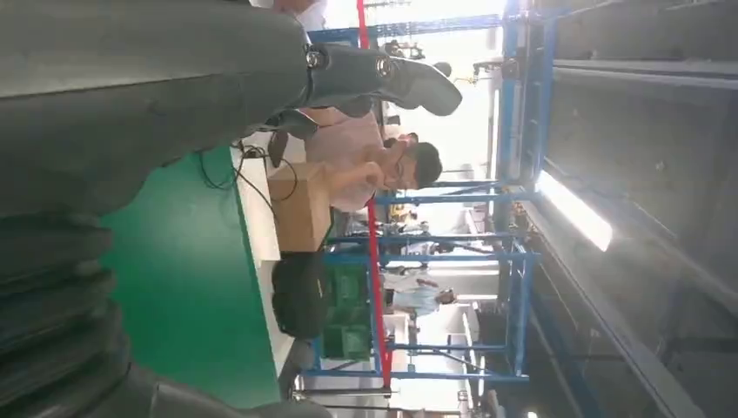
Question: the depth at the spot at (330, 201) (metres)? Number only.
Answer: 1.23

